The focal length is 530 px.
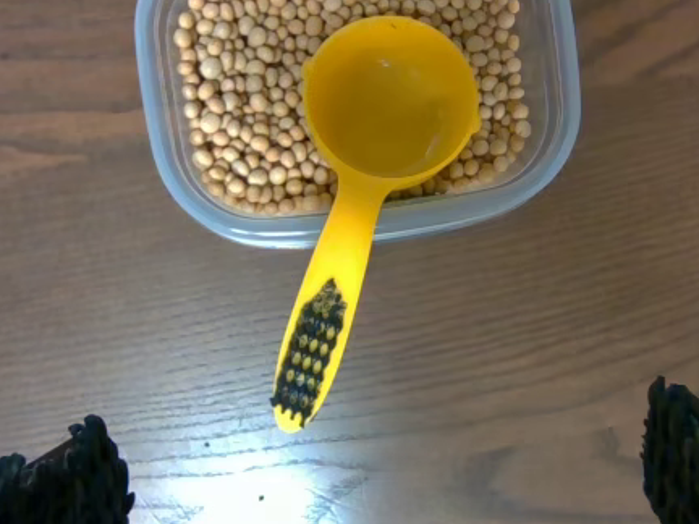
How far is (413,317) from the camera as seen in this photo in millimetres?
270

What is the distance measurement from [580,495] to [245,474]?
0.591 ft

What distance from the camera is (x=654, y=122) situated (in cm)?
27.4

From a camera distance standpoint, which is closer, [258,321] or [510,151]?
[510,151]

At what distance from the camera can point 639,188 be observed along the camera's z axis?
10.82 inches

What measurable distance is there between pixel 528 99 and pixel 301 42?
94mm

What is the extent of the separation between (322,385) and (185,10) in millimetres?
148

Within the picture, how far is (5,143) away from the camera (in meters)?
0.254

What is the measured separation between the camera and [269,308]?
0.265 m

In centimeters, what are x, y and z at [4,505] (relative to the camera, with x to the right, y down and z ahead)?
(-4.5, 3.2, 6.8)

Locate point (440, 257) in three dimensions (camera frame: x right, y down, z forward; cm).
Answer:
(4.7, -0.2, 27.0)

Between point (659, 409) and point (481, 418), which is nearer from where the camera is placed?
point (659, 409)

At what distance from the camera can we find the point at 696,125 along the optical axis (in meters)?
0.276

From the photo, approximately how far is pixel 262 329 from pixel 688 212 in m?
0.235

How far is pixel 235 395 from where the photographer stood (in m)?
0.266

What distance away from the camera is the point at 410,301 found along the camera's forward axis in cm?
27.0

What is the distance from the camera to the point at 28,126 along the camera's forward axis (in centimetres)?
25.4

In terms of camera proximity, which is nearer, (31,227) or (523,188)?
(523,188)

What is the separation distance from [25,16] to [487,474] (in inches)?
12.76

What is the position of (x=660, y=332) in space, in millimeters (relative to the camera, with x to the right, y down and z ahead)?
(169, 38, 278)

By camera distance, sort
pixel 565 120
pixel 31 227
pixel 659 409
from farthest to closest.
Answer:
pixel 31 227, pixel 565 120, pixel 659 409

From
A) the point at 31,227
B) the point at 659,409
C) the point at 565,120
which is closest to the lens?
the point at 659,409

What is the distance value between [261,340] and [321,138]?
11.9 centimetres
